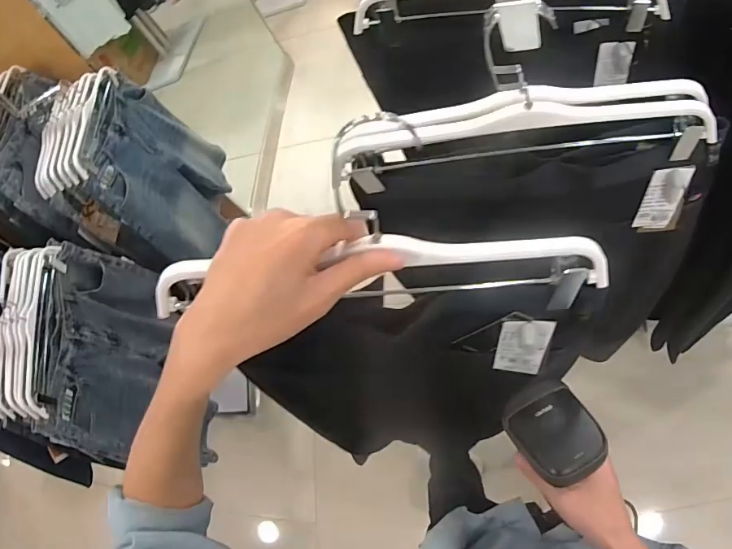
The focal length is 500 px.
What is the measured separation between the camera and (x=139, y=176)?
1.18 metres

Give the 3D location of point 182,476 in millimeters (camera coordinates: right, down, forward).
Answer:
(-148, 152, 347)

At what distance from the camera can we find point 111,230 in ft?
4.05

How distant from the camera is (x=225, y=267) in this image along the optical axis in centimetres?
31.2

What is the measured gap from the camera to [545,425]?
15.28 inches

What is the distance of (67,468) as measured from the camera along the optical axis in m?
1.03

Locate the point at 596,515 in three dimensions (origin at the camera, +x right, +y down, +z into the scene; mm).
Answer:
(182, 206, 353)

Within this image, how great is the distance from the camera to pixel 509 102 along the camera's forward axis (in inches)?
14.79

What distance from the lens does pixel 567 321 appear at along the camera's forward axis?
16.38 inches

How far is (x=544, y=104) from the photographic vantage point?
37.0 centimetres

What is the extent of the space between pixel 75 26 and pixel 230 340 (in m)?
2.57

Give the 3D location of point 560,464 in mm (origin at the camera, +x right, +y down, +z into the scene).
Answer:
(152, 157, 365)

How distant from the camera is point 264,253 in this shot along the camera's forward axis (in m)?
0.31
